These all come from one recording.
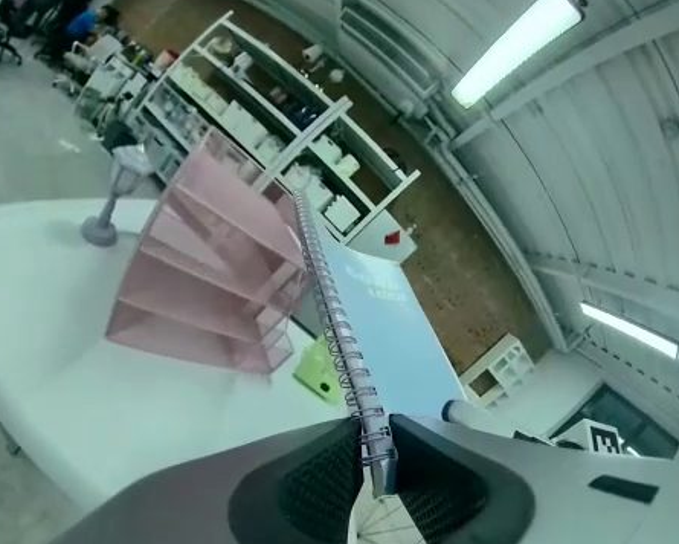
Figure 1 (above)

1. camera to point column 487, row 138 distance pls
2.00 m
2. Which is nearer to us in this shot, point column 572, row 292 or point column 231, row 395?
Point column 231, row 395
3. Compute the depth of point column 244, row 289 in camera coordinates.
0.33 m
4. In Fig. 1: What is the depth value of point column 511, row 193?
2.26 m
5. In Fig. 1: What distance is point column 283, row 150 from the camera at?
2.26 m
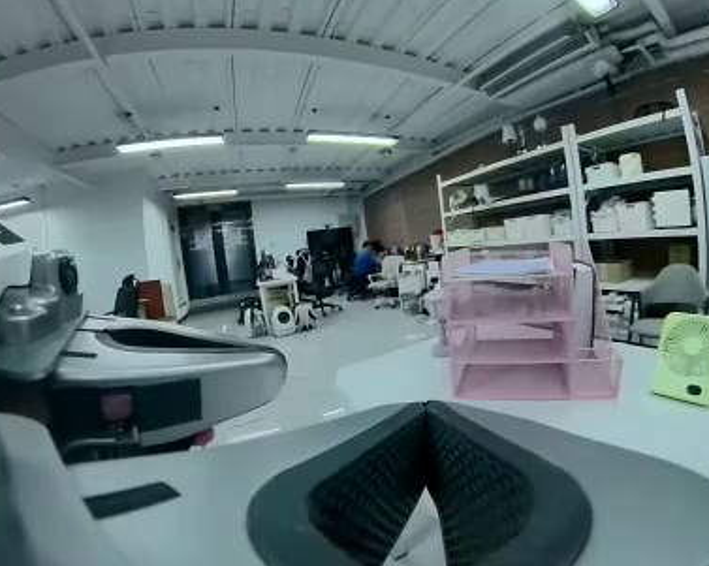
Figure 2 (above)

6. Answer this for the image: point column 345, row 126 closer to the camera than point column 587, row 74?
No
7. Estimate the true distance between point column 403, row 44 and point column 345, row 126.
1.90 m
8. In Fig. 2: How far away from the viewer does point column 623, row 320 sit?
1.52 m
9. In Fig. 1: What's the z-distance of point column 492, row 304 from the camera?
2.89 m
